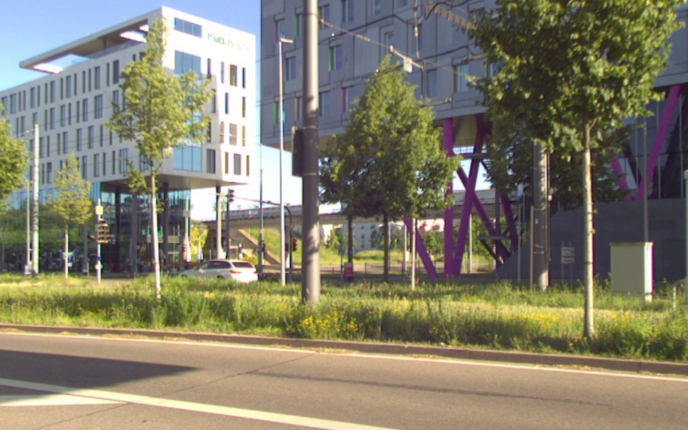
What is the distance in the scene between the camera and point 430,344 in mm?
9528

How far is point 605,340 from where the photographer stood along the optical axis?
8.90 meters

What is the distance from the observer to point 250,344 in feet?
35.0

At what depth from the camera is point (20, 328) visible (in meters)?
13.0

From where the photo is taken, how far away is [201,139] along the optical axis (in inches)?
689

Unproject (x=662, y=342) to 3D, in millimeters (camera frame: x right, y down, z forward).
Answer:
(3812, 1488, 8583)

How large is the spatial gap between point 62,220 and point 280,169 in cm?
1653

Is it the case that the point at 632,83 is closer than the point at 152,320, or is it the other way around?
the point at 632,83

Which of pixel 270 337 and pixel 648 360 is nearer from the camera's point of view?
pixel 648 360

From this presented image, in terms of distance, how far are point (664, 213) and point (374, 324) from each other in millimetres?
38415

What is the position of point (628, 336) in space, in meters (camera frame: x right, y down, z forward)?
(3.40, 1.42, 8.57)

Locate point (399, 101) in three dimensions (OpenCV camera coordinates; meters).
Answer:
(3.33, -6.68, 43.36)

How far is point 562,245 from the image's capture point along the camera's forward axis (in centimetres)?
4785

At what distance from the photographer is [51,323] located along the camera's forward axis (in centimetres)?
1320

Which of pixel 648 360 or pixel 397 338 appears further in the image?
pixel 397 338

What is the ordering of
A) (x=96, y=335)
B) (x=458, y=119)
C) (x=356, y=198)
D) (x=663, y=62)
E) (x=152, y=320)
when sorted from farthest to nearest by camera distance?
(x=458, y=119), (x=356, y=198), (x=152, y=320), (x=96, y=335), (x=663, y=62)

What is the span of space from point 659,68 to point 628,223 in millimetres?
38140

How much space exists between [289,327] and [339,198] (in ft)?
103

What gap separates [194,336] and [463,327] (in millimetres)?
4250

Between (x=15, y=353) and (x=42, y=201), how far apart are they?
3084 centimetres

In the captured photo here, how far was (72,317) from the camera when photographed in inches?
554

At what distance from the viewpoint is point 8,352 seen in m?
10.6

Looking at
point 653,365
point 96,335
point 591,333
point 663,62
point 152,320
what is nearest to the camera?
point 653,365
